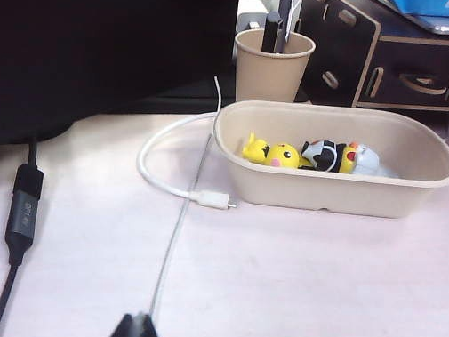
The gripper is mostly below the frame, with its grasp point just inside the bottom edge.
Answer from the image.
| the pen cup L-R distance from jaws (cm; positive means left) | -8.8 |
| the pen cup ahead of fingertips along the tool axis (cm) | 30.5 |
